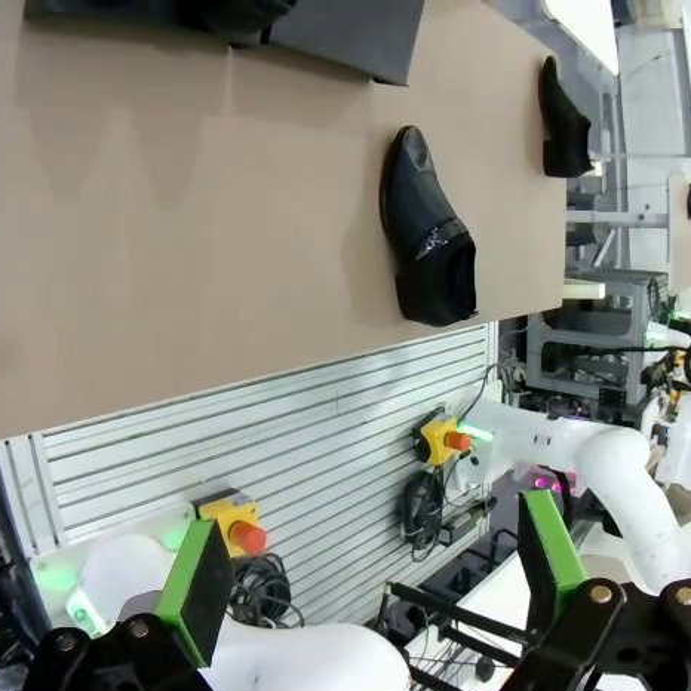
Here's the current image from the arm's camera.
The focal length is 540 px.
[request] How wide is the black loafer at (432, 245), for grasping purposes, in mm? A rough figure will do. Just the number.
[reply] 98
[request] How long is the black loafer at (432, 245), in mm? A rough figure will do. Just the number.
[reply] 270
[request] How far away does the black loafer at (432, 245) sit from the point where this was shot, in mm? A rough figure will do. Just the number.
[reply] 673
